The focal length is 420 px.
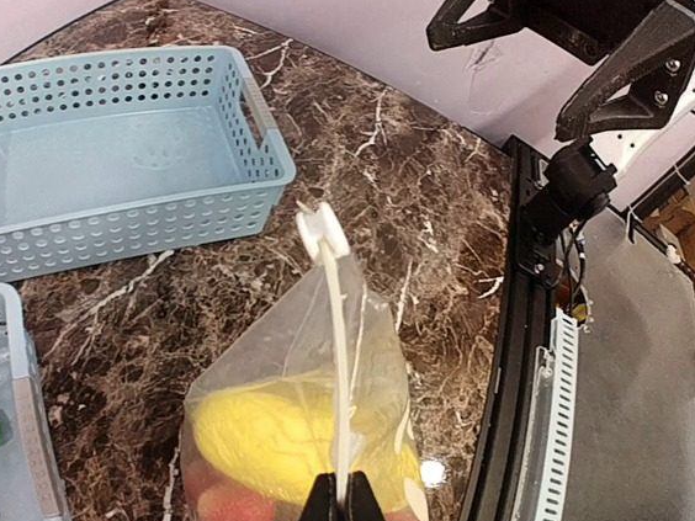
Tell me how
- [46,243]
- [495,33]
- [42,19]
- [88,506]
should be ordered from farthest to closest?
[42,19]
[46,243]
[88,506]
[495,33]

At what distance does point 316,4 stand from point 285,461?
0.700 m

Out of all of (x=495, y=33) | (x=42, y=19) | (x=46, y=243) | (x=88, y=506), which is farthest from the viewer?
(x=42, y=19)

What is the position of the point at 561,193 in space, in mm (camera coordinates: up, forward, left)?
(82, 470, -263)

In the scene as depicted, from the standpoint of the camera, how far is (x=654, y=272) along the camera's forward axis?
0.654 m

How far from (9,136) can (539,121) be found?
76.8cm

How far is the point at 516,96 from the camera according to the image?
2.091 feet

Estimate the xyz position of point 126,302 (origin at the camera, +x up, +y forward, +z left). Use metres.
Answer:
(-0.034, 0.309, 0.179)

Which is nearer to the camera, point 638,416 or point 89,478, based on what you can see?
point 89,478

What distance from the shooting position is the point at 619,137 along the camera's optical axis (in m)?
0.409

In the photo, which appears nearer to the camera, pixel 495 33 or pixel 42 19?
pixel 495 33

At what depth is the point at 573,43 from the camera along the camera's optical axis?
0.185m

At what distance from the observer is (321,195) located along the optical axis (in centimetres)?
44.6

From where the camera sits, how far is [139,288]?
0.321 meters

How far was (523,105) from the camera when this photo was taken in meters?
0.645

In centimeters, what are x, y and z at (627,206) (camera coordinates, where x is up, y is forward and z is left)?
(10.6, 69.1, -54.2)

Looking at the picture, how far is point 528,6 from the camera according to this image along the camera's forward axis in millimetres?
193

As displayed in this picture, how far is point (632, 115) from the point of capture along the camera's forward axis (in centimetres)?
15.4

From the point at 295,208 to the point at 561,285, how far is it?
36.2 centimetres

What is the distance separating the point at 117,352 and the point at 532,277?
46.3cm

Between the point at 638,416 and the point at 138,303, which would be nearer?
the point at 138,303

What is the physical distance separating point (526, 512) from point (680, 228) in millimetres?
3212

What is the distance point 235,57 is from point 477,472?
18.51 inches
